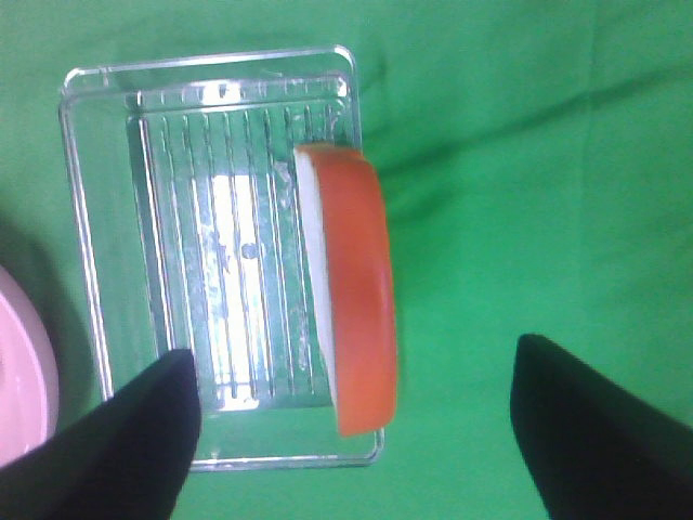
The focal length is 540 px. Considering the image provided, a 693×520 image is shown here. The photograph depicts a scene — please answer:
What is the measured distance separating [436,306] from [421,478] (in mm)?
103

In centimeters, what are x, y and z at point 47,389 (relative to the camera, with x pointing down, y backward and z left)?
(7.7, -28.5, 15.6)

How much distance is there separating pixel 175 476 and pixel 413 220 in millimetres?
209

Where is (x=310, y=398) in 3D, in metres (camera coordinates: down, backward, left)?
(0.090, -0.311, 0.021)

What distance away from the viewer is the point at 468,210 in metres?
0.292

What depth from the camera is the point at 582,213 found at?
0.290 meters

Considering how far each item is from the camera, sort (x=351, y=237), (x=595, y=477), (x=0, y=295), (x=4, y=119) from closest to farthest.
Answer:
(x=595, y=477)
(x=351, y=237)
(x=0, y=295)
(x=4, y=119)

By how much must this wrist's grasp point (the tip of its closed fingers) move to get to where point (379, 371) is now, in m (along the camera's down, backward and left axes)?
(0.011, -0.054, -0.010)

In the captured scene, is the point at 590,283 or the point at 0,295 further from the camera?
the point at 590,283

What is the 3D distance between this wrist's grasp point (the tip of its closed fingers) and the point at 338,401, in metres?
0.063

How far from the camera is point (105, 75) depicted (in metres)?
0.284

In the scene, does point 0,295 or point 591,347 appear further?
point 591,347

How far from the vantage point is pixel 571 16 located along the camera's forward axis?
0.275m

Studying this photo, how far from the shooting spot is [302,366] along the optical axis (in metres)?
0.308

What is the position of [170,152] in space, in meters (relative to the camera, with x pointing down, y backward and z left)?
(-0.048, -0.293, 0.095)

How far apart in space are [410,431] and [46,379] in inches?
7.82

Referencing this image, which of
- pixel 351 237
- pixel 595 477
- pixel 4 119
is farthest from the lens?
pixel 4 119

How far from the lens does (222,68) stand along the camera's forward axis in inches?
11.22

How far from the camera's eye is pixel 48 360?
0.288m

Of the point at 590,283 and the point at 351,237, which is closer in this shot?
the point at 351,237

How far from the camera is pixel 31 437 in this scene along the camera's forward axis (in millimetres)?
311

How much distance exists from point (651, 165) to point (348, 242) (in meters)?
0.202

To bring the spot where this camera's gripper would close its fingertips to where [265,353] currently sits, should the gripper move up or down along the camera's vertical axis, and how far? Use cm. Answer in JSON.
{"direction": "down", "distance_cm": 3.3}

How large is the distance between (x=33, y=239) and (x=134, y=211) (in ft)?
0.197

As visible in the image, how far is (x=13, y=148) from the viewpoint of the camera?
0.296m

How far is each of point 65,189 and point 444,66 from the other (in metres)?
0.214

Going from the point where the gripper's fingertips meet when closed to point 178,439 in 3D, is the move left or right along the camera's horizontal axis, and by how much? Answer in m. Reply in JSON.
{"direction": "left", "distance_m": 0.033}
